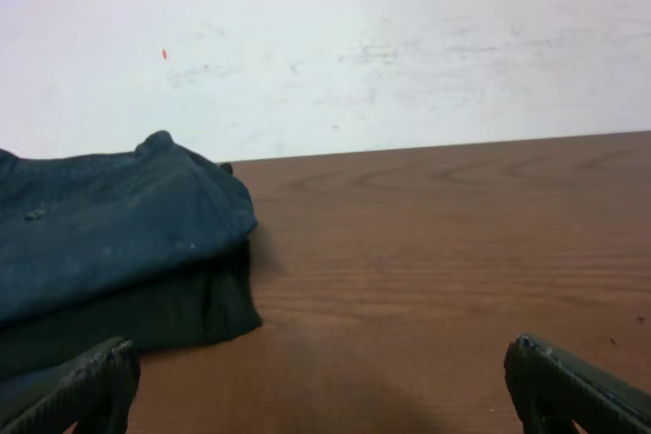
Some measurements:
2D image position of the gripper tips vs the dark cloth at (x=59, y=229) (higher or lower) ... Lower.
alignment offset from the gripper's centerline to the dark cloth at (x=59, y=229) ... 188mm to the left, 57mm down.
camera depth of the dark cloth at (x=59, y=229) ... 276mm.
